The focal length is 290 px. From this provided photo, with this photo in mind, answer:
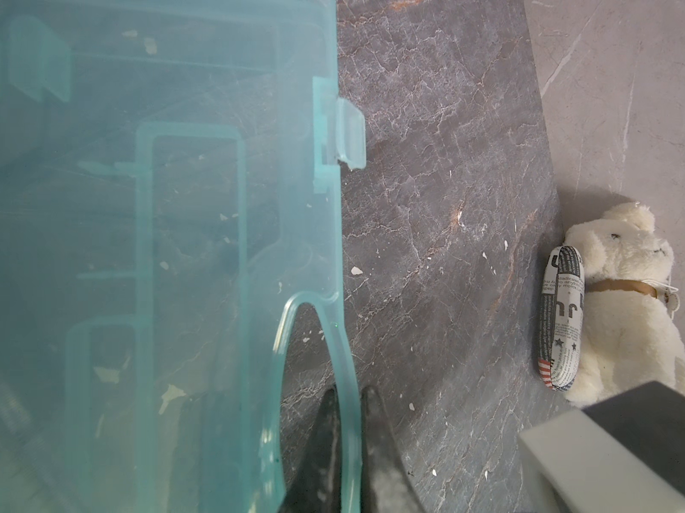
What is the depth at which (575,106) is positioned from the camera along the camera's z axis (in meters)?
0.413

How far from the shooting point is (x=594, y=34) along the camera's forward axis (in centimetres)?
37.6

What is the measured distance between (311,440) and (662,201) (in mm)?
551

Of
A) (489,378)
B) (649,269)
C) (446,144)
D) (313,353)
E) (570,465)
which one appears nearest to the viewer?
(570,465)

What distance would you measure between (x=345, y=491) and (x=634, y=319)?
41.7 centimetres

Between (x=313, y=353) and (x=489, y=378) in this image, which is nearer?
(x=313, y=353)

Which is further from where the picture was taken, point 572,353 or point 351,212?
point 572,353

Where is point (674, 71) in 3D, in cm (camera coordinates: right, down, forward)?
(41.3, -21.6, 33.6)

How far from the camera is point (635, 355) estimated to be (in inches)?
12.18

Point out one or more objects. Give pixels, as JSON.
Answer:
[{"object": "teal ruler case", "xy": [142, 222]}]

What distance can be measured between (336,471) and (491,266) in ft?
0.879

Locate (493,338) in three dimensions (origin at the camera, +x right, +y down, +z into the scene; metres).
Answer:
(0.149, 0.076, 0.281)

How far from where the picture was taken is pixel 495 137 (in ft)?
0.995

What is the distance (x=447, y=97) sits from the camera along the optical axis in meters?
0.255

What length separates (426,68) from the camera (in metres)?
0.239

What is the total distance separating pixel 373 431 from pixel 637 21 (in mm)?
561

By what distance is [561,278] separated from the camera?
12.97 inches

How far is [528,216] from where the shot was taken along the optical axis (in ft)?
1.122
